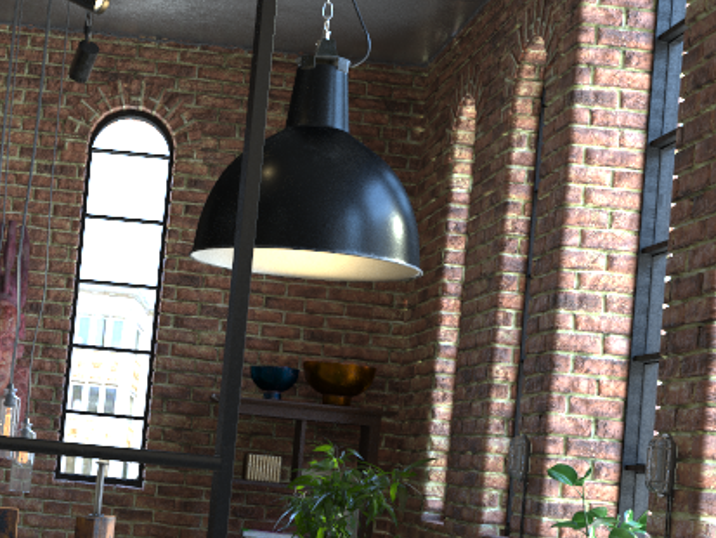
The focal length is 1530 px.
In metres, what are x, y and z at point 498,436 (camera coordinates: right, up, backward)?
(0.50, -0.61, -5.64)

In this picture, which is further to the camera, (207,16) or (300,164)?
(207,16)

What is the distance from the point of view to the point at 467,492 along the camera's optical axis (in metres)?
5.77

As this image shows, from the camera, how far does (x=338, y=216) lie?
3252 millimetres

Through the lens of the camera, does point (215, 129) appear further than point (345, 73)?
Yes

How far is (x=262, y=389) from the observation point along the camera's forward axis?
6.82 m

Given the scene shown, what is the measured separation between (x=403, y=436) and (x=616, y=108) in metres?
2.41

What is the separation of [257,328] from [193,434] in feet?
1.89

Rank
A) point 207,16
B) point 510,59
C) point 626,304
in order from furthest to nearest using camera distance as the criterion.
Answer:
point 207,16, point 510,59, point 626,304

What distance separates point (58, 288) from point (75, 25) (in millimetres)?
1228

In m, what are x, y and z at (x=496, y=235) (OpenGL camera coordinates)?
(0.50, 0.12, -5.79)

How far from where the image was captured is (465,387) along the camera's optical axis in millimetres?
5981

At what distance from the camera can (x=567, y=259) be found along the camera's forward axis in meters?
4.98

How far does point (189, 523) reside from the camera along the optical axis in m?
6.98

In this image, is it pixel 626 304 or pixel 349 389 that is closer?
pixel 626 304

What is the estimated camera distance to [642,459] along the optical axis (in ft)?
16.1

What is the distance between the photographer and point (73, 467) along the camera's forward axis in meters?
7.04

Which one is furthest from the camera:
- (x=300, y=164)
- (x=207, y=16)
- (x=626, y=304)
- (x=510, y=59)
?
(x=207, y=16)

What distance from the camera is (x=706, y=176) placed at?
3885 millimetres

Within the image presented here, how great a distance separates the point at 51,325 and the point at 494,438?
2.35m

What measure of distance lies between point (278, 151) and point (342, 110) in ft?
0.72

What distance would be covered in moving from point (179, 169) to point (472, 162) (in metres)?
1.39

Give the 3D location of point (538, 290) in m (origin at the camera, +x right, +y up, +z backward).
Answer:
(0.58, -0.07, -5.17)
